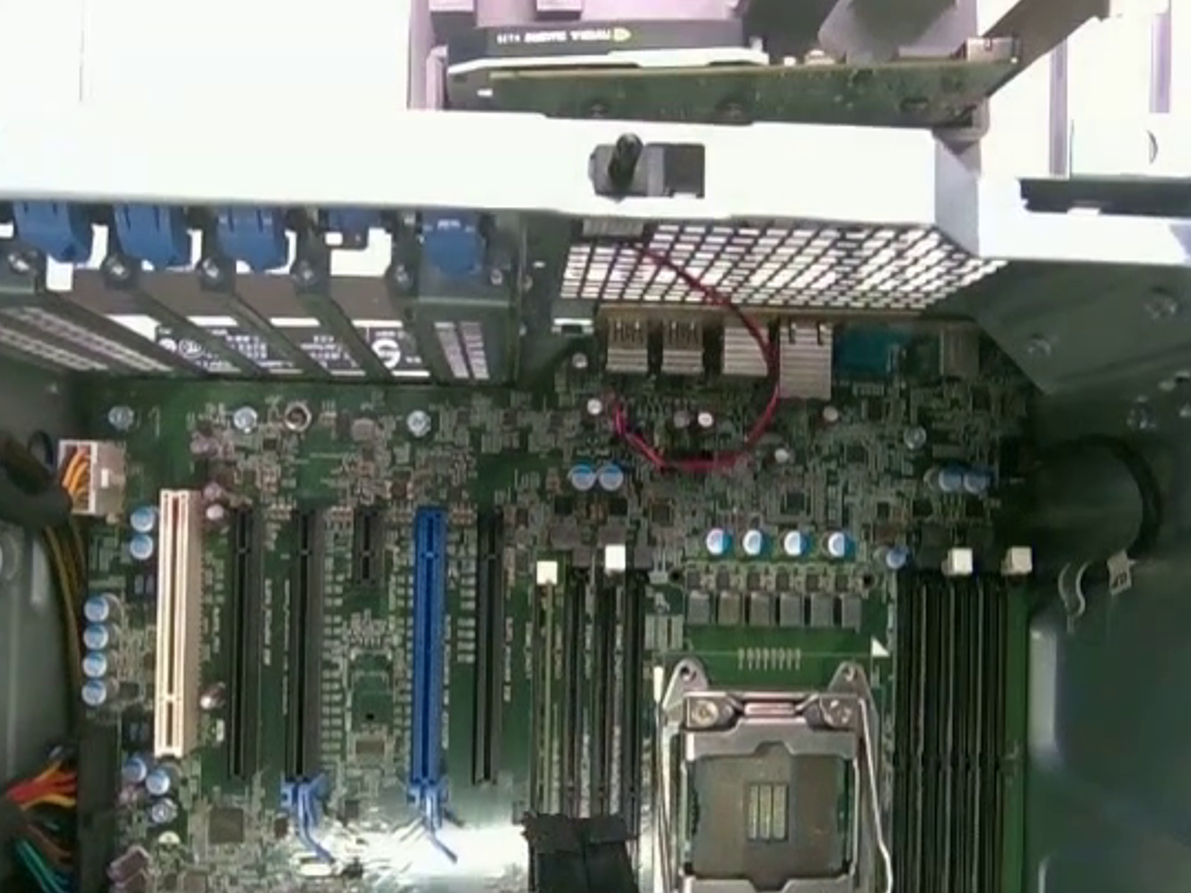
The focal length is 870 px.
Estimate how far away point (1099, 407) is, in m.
0.264
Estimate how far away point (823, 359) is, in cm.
27.1
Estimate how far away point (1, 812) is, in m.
0.237
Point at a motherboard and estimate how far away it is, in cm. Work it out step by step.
Position in the image: (407, 620)
Opposite edges: (87, 700), (895, 614)
Apparent size = √((895 − 87)² + (700 − 614)²) = 813 px
True size ≈ 27.4 cm
Distance from the camera = focal length × true size ÷ apparent size = 870 × 27.4 ÷ 813 = 29.3 cm
